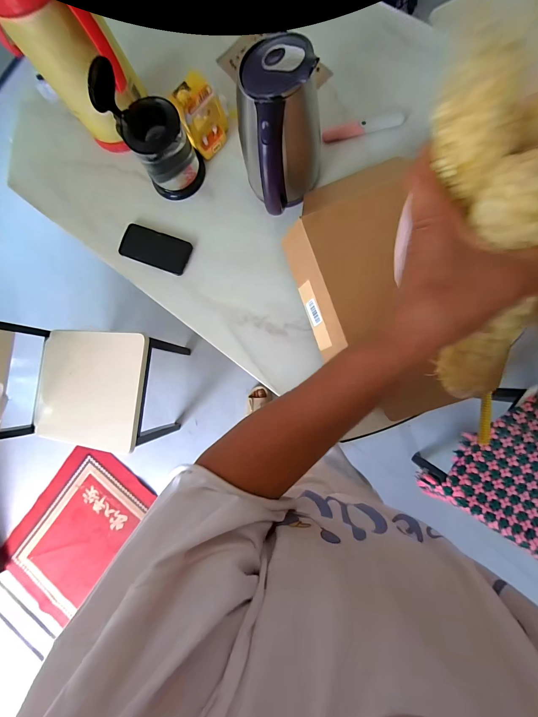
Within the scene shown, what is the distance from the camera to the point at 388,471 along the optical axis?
1.351 meters

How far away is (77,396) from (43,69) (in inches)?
37.62

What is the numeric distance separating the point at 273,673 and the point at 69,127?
104.3 cm

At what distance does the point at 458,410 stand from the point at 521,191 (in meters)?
1.254

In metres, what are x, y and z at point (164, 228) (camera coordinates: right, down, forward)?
(-0.240, -0.299, 0.692)

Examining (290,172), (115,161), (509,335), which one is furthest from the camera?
(115,161)

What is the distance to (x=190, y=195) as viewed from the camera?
2.325ft

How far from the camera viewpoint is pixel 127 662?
0.146 m

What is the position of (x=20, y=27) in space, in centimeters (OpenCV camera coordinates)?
(-40.3, -53.7, 48.9)

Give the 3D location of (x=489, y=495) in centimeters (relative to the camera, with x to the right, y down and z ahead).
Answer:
(63.4, 39.3, 86.5)

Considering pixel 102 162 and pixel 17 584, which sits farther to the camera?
pixel 17 584

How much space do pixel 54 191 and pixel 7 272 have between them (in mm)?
1135

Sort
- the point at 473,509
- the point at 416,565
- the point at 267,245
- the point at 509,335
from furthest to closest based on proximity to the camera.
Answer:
the point at 473,509
the point at 267,245
the point at 416,565
the point at 509,335

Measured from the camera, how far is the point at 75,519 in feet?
4.988

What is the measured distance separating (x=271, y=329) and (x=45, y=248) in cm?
171.0

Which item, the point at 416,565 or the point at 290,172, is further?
the point at 290,172

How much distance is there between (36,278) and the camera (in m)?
1.610

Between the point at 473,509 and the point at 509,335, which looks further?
the point at 473,509

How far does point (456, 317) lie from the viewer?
19.2cm

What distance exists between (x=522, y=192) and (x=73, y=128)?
951 millimetres

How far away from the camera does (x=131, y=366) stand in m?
1.237

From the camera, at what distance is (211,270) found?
0.677 meters

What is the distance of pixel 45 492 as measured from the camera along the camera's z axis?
58.74 inches
